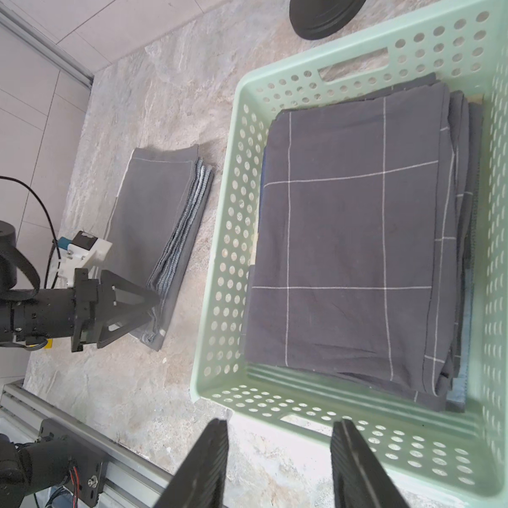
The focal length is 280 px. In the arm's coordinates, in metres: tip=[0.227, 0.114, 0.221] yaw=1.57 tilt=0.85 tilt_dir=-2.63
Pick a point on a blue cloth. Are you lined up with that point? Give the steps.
Blue cloth: at (461, 391)
Where the gripper would land if it went straight down: (379, 378)
Error right in the picture ≈ 0.058 m
Error up in the picture ≈ -0.009 m
Picture right, in the arm's axes = (cos(yaw), sin(yaw)) = (cos(1.57), sin(1.57)) = (0.001, 1.000)
Picture up, in the arm's axes = (-sin(yaw), cos(yaw)) = (-1.000, 0.001)
Move = error right × picture right + error up × picture up = 0.058 × (0.001, 1.000) + (-0.009) × (-1.000, 0.001) = (0.009, 0.058) m
Target = tip + move = (0.227, 0.114) + (0.009, 0.058) = (0.236, 0.172) m
Distance to move = √(0.009² + 0.058²) = 0.059 m
Lined up (within 0.02 m)? 0.059 ≥ 0.02, so no
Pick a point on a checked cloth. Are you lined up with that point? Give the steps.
Checked cloth: at (350, 228)
Where the gripper would land if it went straight down: (379, 378)
Error right in the picture ≈ -0.015 m
Error up in the picture ≈ 0.122 m
Picture right, in the arm's axes = (cos(yaw), sin(yaw)) = (cos(1.57), sin(1.57)) = (0.001, 1.000)
Picture up, in the arm's axes = (-sin(yaw), cos(yaw)) = (-1.000, 0.001)
Move = error right × picture right + error up × picture up = -0.015 × (0.001, 1.000) + 0.122 × (-1.000, 0.001) = (-0.122, -0.015) m
Target = tip + move = (0.227, 0.114) + (-0.122, -0.015) = (0.105, 0.099) m
Distance to move = √((-0.122)² + (-0.015)²) = 0.123 m
Lined up (within 0.02 m)? 0.123 ≥ 0.02, so no
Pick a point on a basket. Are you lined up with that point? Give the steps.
Basket: at (223, 246)
Where the gripper would land if it went straight down: (379, 378)
Error right in the picture ≈ -0.142 m
Error up in the picture ≈ 0.117 m
Picture right, in the arm's axes = (cos(yaw), sin(yaw)) = (cos(1.57), sin(1.57)) = (0.001, 1.000)
Picture up, in the arm's axes = (-sin(yaw), cos(yaw)) = (-1.000, 0.001)
Move = error right × picture right + error up × picture up = -0.142 × (0.001, 1.000) + 0.117 × (-1.000, 0.001) = (-0.117, -0.142) m
Target = tip + move = (0.227, 0.114) + (-0.117, -0.142) = (0.110, -0.028) m
Distance to move = √((-0.117)² + (-0.142)²) = 0.184 m
Lined up (within 0.02 m)? 0.184 ≥ 0.02, so no
